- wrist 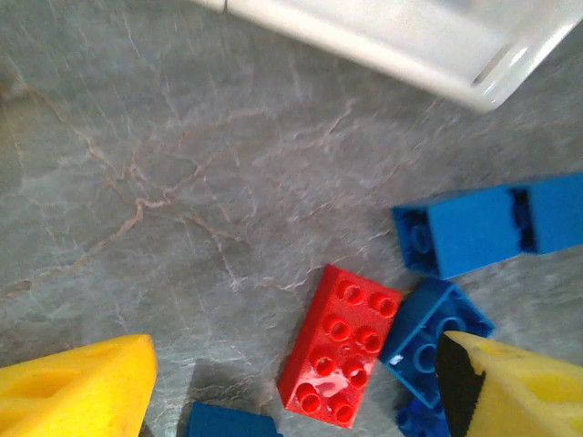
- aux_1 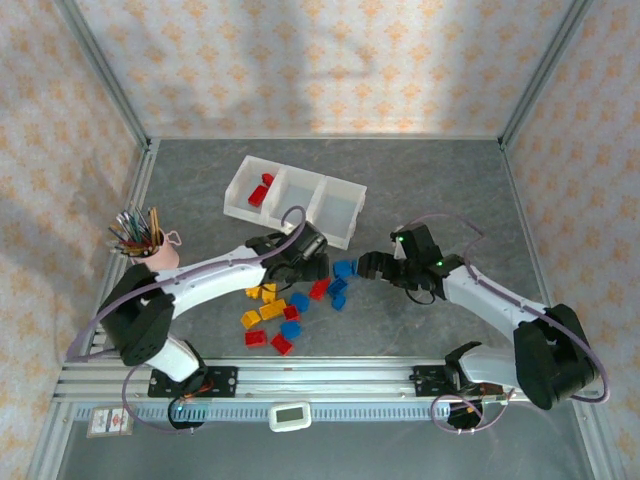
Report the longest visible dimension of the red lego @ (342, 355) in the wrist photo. 6.1 centimeters
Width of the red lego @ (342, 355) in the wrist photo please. 3.5 centimeters
